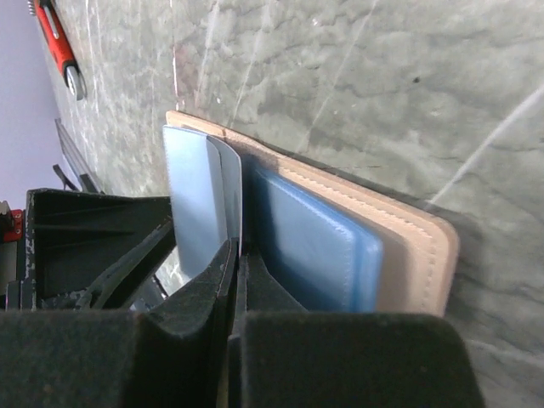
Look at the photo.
How far does point (337, 287) sit from point (171, 182)? I need it in inches.
5 in

distance from camera to point (70, 82)? I need it in inches.
15 in

Judge whether point (507, 185) lies more than 5 in away from the camera. Answer yes or no.
No

Quick check: how far is point (507, 185) from point (97, 116)? I need it in inches.
15 in

